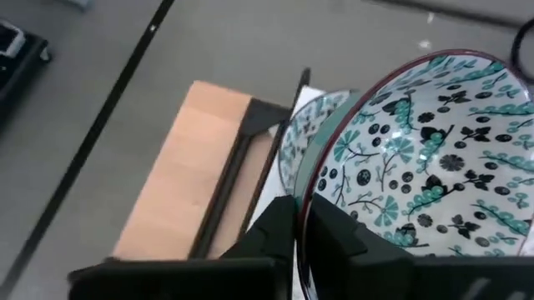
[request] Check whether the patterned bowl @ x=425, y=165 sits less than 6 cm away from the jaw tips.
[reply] no
